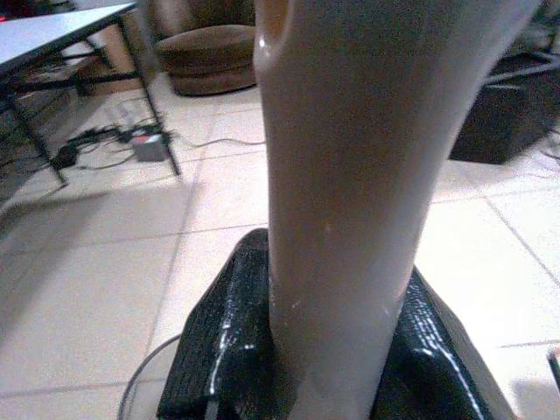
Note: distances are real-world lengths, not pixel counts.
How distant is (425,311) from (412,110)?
0.109 feet

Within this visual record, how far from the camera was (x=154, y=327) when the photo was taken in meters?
0.929

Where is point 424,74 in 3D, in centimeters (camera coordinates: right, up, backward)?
(2.1, 2.0, -5.2)

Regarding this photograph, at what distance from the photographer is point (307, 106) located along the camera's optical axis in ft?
0.185

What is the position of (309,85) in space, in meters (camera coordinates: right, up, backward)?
(0.004, 0.019, -0.055)

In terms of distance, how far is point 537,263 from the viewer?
0.939 meters

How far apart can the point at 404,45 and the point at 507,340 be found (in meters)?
0.944

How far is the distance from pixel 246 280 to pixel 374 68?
0.132 feet

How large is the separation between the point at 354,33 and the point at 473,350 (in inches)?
2.14

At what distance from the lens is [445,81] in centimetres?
5.6

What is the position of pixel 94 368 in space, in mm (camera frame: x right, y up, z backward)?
(-460, -383, -860)

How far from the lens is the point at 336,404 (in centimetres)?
6.0

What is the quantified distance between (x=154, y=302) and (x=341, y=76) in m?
1.049

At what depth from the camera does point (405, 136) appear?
0.187ft

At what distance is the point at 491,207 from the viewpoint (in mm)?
1117

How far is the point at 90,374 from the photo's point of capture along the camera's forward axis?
2.786 feet

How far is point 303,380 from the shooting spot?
0.059 m

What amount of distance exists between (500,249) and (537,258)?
0.087m
